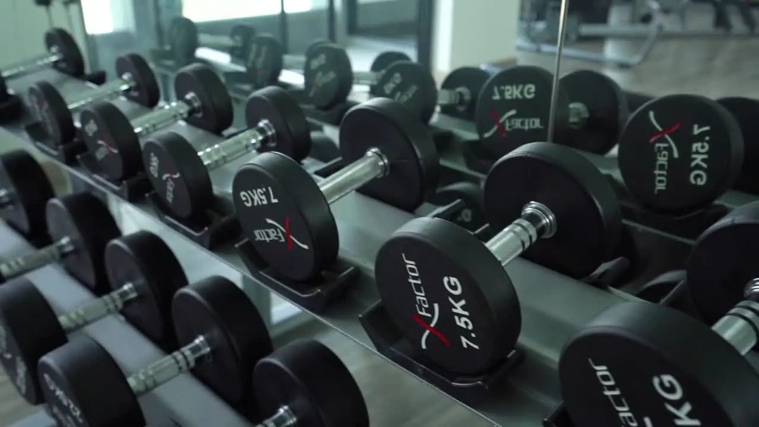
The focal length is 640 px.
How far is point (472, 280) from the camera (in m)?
0.705
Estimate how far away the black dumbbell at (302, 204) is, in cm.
90.1
